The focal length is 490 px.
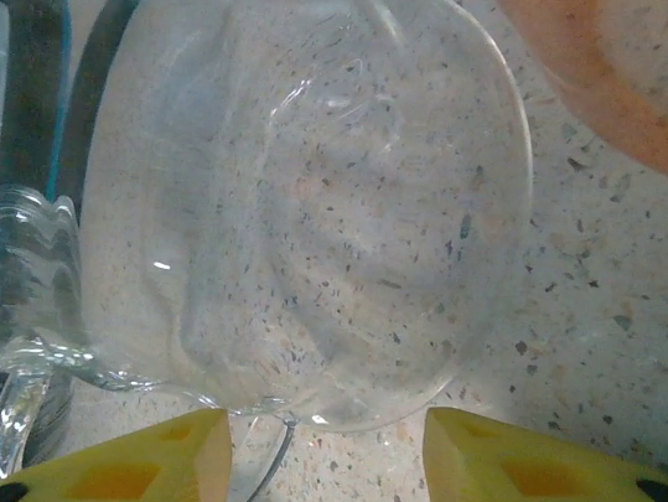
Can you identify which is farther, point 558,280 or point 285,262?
point 285,262

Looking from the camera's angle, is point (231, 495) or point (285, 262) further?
point (231, 495)

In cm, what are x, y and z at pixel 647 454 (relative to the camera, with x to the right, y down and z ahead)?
(5.2, 3.4, 8.1)

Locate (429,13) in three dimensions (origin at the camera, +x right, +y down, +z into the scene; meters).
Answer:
(0.025, -0.061, 0.126)

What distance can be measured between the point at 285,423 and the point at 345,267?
0.059 meters

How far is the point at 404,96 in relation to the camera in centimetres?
12.6

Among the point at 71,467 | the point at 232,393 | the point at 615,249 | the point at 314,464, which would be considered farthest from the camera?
the point at 232,393

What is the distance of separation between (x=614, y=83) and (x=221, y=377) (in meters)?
0.147

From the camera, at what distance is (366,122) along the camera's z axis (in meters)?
0.133

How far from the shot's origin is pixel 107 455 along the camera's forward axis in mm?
71

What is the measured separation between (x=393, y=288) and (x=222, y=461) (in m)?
0.060

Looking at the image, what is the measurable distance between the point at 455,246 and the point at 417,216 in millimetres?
14

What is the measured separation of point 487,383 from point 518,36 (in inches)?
2.96

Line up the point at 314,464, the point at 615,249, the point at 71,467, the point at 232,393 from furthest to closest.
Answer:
the point at 232,393
the point at 314,464
the point at 615,249
the point at 71,467

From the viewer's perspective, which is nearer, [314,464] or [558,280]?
[558,280]

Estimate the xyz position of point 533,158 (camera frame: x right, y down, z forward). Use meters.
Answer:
(0.041, -0.019, 0.101)

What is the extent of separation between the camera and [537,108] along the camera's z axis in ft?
0.333

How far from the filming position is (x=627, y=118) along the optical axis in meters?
0.087

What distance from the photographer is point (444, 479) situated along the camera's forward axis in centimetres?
8.1

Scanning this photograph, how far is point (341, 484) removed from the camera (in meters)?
0.135

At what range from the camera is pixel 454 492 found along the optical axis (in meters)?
0.076

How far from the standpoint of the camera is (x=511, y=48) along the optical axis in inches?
4.22

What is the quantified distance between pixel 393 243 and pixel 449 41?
0.170 ft
